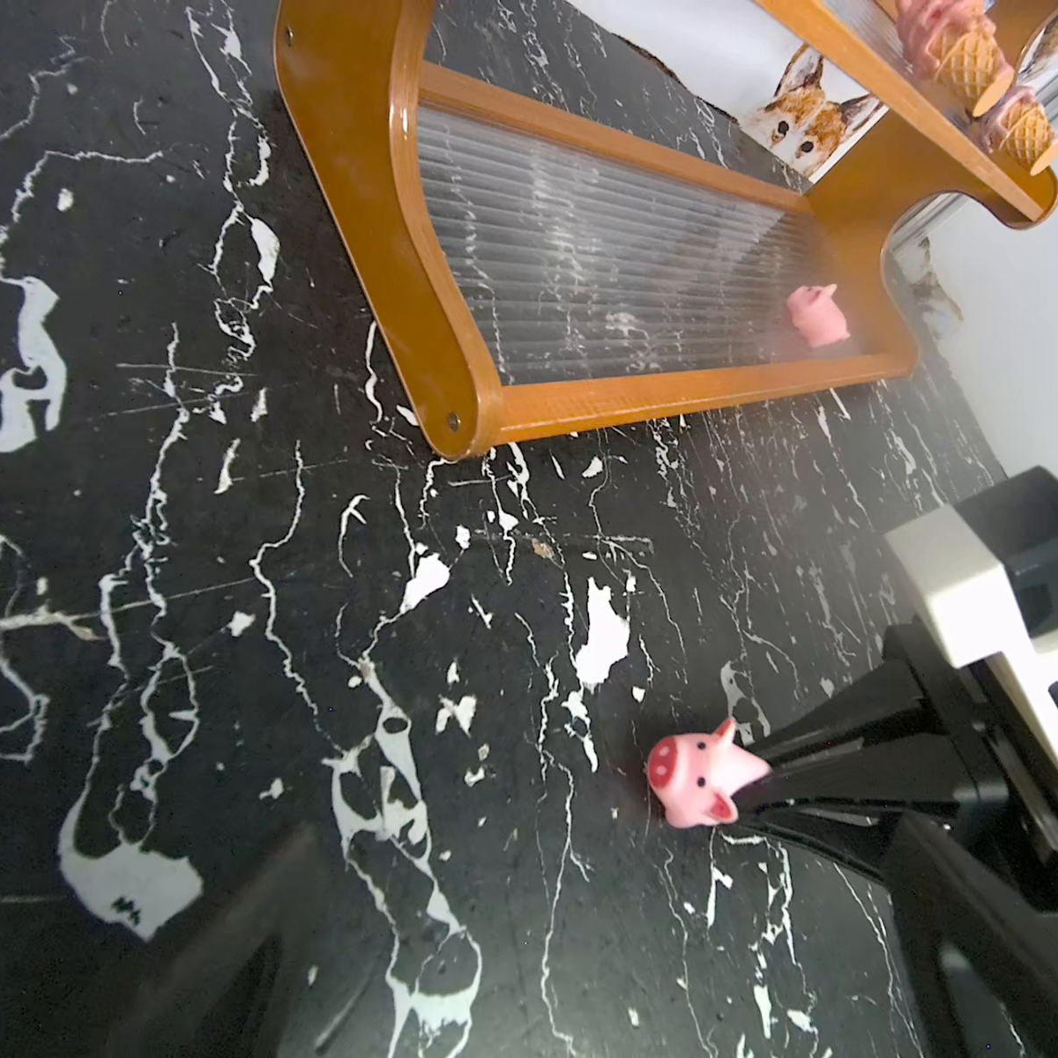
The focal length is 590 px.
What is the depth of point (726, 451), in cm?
34.6
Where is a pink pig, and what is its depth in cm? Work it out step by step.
Pixel: (699, 769)
Endpoints: (655, 793), (761, 760)
Apparent size = sqrt((761 - 655)**2 + (793 - 760)**2) = 111 px
Actual size ~ 3.8 cm
Depth = focal length * actual size / apparent size = 590 * 3.8 / 111 = 20.2 cm
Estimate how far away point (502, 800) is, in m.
0.186
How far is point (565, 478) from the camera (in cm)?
25.8
